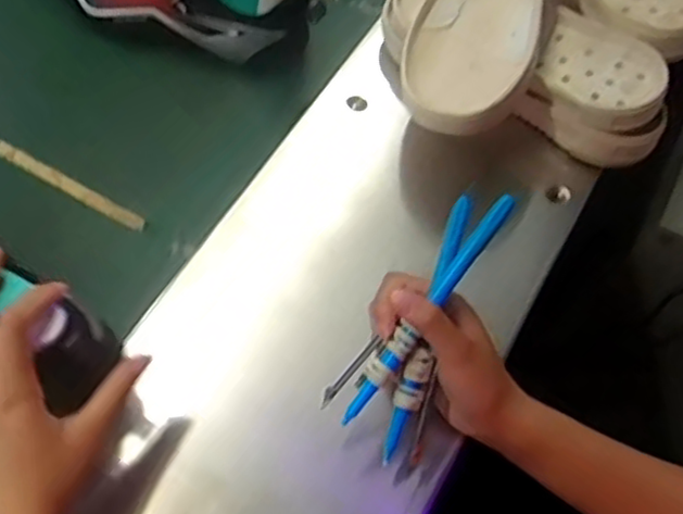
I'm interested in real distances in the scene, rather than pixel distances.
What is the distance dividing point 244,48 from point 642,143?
33.6cm

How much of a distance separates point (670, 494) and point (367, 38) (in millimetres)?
431

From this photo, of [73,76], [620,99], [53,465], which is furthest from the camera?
[73,76]

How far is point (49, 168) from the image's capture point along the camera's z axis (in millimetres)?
609

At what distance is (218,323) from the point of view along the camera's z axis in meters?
0.568

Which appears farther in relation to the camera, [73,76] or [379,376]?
[73,76]

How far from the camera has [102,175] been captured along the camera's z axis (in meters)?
0.604

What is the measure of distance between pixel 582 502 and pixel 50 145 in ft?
1.617

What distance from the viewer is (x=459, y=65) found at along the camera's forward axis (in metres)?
0.578

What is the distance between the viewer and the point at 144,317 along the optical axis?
0.576 m

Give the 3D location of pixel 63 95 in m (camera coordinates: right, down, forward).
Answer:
(-0.242, -0.141, 0.636)

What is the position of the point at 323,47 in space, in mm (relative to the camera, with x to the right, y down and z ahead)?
(-17, -194, 682)

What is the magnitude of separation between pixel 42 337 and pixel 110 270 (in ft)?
0.598

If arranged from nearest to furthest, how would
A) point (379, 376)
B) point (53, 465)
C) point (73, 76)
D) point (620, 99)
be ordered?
point (53, 465)
point (379, 376)
point (620, 99)
point (73, 76)

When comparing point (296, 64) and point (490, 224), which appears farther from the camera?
point (296, 64)

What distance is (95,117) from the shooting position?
62.3cm

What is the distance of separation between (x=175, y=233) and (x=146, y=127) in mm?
102

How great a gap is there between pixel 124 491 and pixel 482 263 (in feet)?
1.067

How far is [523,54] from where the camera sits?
1.810 ft

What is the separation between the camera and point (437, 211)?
27.77 inches

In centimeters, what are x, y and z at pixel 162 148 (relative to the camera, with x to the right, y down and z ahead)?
(-14.9, -9.0, 60.8)

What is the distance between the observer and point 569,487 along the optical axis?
1.533 feet

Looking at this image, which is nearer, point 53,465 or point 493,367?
point 53,465
